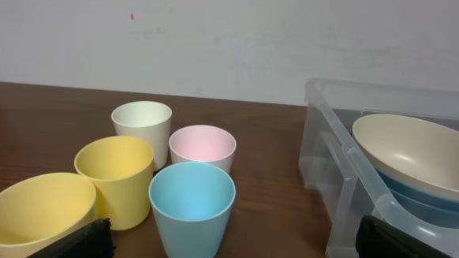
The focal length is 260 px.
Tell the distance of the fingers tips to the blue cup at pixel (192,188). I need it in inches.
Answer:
7.2 in
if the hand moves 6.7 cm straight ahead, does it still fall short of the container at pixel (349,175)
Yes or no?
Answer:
yes
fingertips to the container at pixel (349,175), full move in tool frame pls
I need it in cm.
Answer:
right: 10.6 cm, then down: 5.5 cm, then forward: 11.8 cm
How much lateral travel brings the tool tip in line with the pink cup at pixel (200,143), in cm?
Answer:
left: 3.8 cm
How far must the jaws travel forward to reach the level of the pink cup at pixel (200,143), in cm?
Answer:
22.8 cm
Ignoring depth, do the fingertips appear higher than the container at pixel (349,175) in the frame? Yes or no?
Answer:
no
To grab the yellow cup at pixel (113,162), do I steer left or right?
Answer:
left
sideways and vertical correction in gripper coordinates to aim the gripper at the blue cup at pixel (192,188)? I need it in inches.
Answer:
left: 1.6 in, then down: 3.7 in
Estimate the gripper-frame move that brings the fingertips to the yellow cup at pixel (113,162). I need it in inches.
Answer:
left: 5.3 in, then down: 3.2 in, then forward: 7.2 in
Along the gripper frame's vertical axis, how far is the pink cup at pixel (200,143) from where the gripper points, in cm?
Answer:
down: 7.8 cm
